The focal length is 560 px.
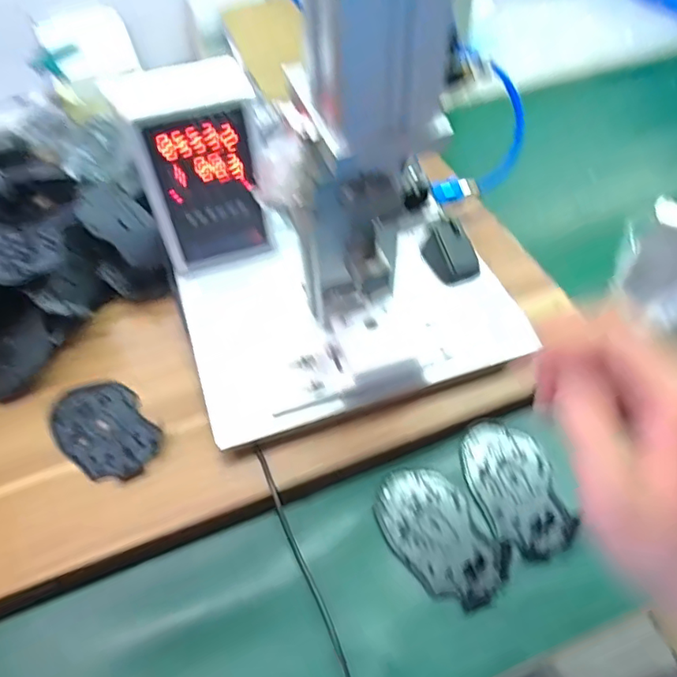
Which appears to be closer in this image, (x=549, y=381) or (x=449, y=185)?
(x=549, y=381)

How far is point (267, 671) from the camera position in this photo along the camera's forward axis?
0.40m

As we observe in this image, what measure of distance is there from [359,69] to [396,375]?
26.0 cm

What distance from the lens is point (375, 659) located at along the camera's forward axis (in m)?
0.41

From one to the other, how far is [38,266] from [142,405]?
0.553 feet

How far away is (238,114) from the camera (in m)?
0.47

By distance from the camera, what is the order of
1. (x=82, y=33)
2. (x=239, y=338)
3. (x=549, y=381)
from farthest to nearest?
(x=82, y=33) → (x=239, y=338) → (x=549, y=381)

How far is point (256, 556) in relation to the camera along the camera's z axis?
0.44 m

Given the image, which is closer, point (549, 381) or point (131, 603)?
point (549, 381)

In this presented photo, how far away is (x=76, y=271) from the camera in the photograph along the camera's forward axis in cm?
55.6

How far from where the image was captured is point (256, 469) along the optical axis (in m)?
0.47

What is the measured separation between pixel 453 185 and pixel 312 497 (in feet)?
1.21

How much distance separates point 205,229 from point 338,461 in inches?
10.16

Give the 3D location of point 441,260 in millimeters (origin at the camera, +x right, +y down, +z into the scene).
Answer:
(105, -79, 568)

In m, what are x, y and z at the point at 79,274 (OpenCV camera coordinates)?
(-0.259, -0.064, 0.557)

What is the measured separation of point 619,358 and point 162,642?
387mm

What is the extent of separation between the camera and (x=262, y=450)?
1.552ft

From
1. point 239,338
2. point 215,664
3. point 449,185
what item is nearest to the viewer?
point 215,664

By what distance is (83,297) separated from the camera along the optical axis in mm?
553

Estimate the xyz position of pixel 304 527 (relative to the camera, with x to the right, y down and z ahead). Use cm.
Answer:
(-2.8, 15.4, 45.3)

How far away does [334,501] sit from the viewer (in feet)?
1.55

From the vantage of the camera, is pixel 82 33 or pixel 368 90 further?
pixel 82 33

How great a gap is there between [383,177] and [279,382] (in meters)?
0.20
